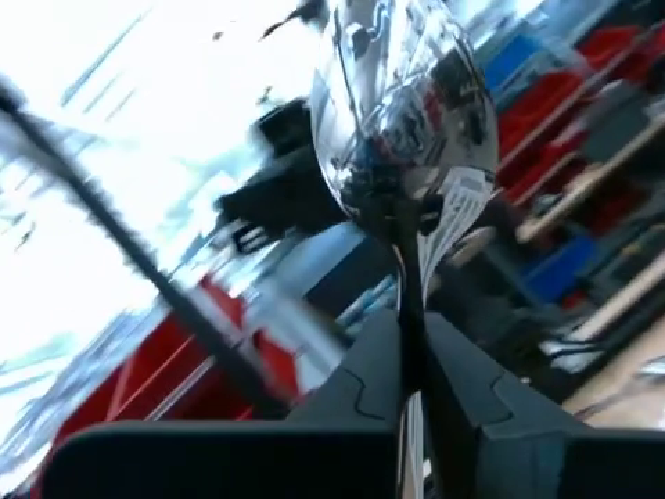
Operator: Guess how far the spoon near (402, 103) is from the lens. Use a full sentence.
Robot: The distance from the camera to the spoon near (402, 103) is 0.092 m.
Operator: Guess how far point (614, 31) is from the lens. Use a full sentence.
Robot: The distance from the camera to point (614, 31) is 3.357 m.
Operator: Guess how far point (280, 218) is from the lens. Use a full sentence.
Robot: The distance from the camera to point (280, 218) is 0.326 m.
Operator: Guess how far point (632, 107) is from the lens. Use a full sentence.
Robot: The distance from the camera to point (632, 107) is 2.767 m.
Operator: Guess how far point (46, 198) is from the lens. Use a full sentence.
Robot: The distance from the camera to point (46, 198) is 3.170 m.
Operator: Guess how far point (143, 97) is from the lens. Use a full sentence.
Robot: The distance from the camera to point (143, 97) is 3.297 m.
